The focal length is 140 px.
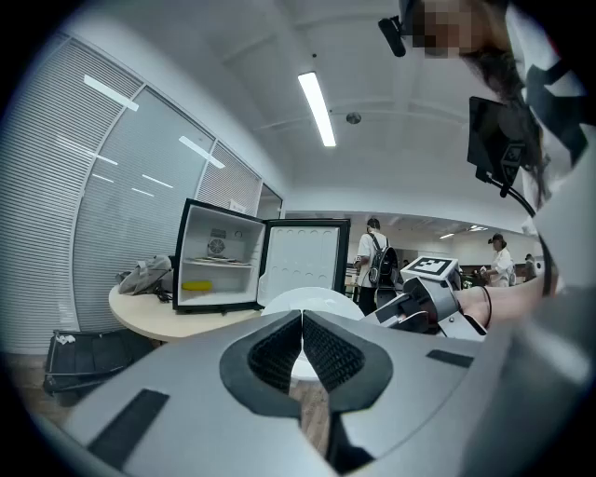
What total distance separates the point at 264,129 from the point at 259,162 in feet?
2.535

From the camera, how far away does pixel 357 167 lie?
9.285 ft

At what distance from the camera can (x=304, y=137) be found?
2660 millimetres

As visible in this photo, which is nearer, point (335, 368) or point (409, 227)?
point (335, 368)

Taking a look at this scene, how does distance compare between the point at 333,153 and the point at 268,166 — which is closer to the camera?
the point at 268,166

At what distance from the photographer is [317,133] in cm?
251.8

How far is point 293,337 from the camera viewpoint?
0.091 meters

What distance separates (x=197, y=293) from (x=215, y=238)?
0.314 meters

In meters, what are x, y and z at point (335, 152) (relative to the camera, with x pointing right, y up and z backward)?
(0.863, 2.097, -3.025)

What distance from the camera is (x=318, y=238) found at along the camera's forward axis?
571mm

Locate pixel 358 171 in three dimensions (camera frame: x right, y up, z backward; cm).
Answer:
(128.7, 149.2, -281.4)

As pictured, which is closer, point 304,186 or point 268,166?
point 268,166

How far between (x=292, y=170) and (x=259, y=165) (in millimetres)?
1289

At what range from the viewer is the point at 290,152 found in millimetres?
3173

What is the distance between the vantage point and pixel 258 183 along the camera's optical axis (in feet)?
8.122

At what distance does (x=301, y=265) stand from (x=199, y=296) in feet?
1.650

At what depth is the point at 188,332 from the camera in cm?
35.5

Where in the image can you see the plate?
[316,300]
